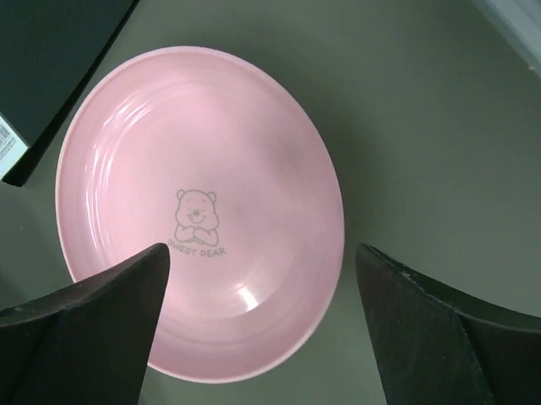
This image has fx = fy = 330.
What's the lateral misalignment of the pink plate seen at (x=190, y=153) relative to the jaws?
Looks like 4.8 centimetres to the left.

What forward distance along the approach axis separates the fingertips from the pink plate?
About 8.4 centimetres along the axis.

